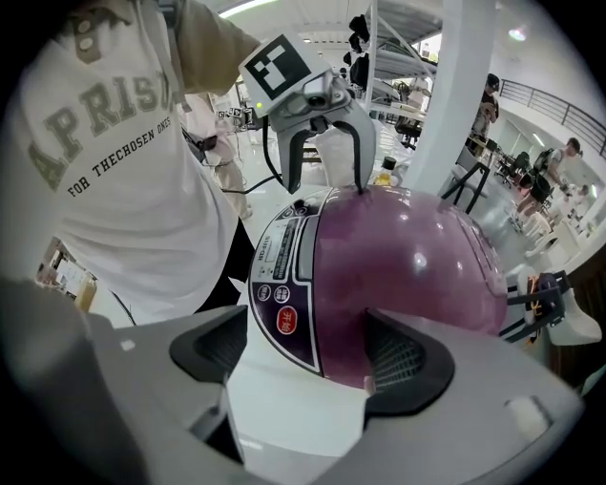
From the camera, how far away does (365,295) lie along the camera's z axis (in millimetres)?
105

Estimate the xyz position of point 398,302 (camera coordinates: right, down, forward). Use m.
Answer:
(0.079, 0.050, 0.101)

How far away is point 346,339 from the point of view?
0.309 ft

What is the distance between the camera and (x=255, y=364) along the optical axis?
25.2 cm

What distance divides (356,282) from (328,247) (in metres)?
0.042

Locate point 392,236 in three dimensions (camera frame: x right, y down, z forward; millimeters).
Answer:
(89, -6, 128)

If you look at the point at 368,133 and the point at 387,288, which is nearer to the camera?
the point at 387,288

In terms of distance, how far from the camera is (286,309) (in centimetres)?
11.9

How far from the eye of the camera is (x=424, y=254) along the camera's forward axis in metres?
0.111

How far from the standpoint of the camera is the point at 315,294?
11.7cm

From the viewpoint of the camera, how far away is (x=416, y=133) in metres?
1.484

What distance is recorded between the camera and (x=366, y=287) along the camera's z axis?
0.108 metres

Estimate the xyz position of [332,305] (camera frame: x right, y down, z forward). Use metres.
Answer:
(0.023, 0.050, 0.108)

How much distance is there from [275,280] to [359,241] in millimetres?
91

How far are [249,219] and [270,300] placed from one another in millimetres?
1601

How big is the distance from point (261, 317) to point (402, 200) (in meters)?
0.207

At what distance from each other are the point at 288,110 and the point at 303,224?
0.138 m

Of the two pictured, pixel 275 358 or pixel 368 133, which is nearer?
pixel 368 133

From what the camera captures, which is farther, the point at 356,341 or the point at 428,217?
the point at 428,217

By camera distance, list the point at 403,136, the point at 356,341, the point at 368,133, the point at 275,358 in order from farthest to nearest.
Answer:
the point at 403,136 > the point at 275,358 > the point at 368,133 > the point at 356,341

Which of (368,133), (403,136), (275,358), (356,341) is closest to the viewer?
(356,341)

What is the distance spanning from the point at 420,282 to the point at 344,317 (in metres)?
0.073

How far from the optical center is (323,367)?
90 mm
